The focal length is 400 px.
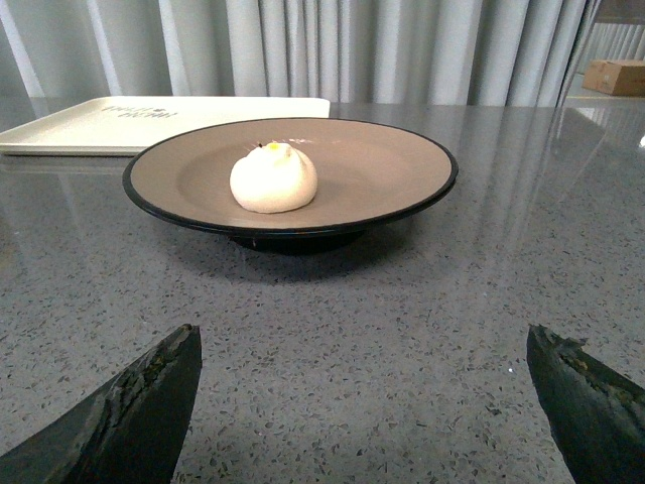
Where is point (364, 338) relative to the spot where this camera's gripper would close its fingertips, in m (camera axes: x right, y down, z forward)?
(0.012, 0.022, 0.095)

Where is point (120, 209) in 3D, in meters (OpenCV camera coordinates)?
(-0.163, -0.030, 0.321)

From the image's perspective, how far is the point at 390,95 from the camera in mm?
685

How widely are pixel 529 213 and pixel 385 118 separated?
338 millimetres

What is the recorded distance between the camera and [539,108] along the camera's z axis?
676 millimetres

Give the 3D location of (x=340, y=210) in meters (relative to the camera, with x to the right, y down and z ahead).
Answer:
(0.012, -0.025, 0.276)

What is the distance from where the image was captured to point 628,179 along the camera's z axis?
384 mm

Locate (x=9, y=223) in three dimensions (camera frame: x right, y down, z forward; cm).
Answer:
(-23.7, -1.8, 30.1)

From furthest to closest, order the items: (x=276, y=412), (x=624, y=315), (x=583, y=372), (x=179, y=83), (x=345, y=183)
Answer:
(x=179, y=83) → (x=345, y=183) → (x=624, y=315) → (x=276, y=412) → (x=583, y=372)

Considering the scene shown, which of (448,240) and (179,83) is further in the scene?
(179,83)

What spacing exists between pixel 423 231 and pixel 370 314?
0.343 ft

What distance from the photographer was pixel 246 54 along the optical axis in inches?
25.90

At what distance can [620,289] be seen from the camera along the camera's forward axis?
0.232 meters

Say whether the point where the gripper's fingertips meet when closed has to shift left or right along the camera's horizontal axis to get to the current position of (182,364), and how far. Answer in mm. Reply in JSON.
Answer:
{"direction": "left", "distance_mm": 38}

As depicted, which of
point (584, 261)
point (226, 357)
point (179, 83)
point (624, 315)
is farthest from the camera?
point (179, 83)

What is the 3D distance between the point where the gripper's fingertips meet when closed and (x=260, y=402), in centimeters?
8.1

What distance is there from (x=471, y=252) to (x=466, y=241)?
15 mm

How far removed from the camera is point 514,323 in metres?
0.206

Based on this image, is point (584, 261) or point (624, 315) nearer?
point (624, 315)

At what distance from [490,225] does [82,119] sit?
566 millimetres

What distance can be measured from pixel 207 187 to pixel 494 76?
1.902 feet

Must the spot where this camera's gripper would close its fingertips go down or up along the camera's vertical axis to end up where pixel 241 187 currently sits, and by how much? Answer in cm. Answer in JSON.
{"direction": "up", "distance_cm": 6.0}

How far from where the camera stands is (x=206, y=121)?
0.567m

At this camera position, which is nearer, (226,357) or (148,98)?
(226,357)

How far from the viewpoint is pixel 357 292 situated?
8.94 inches

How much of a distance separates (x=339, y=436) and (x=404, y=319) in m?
0.076

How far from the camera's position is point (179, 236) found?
0.281 m
